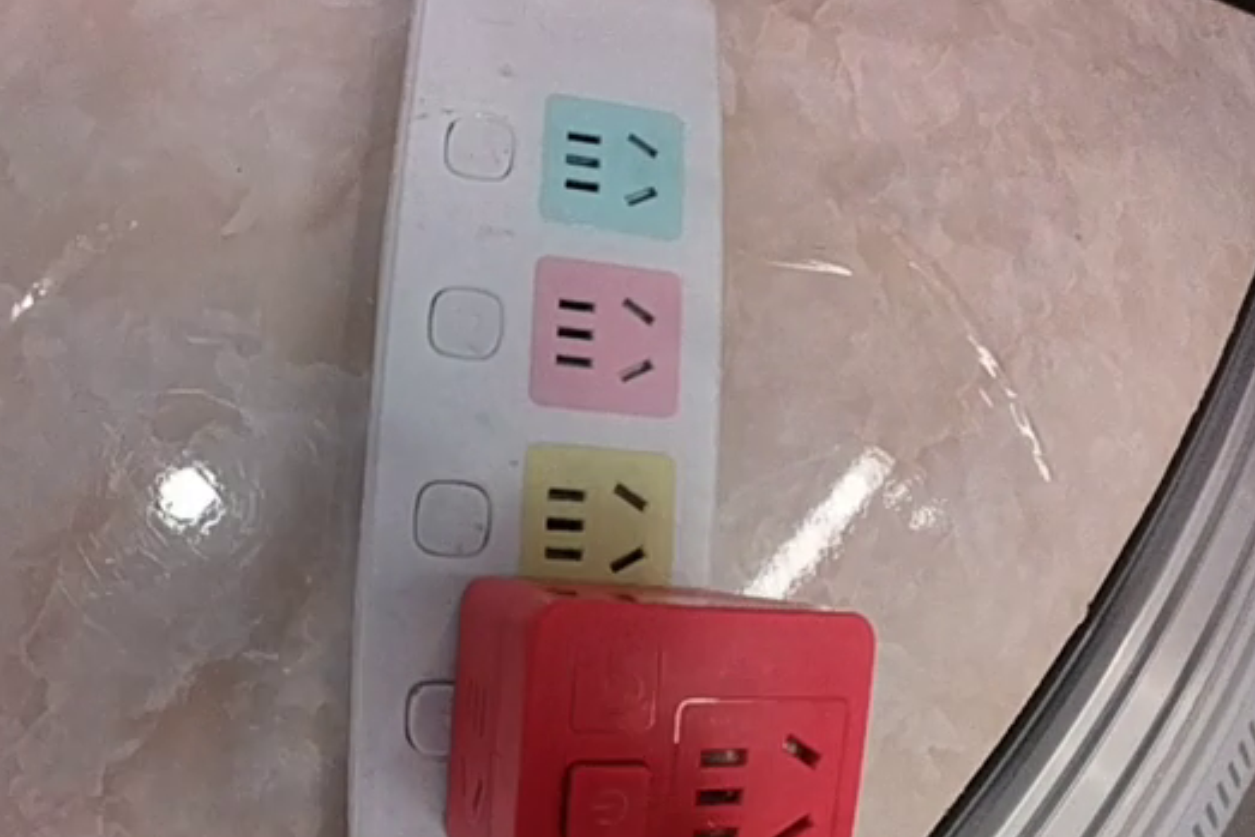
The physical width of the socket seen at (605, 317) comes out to thirty-three millimetres.
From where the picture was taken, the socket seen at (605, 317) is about one hundred eighty-two millimetres away.
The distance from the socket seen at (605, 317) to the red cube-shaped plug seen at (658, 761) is one hundred one millimetres.
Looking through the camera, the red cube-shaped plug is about one hundred twenty-one millimetres away.
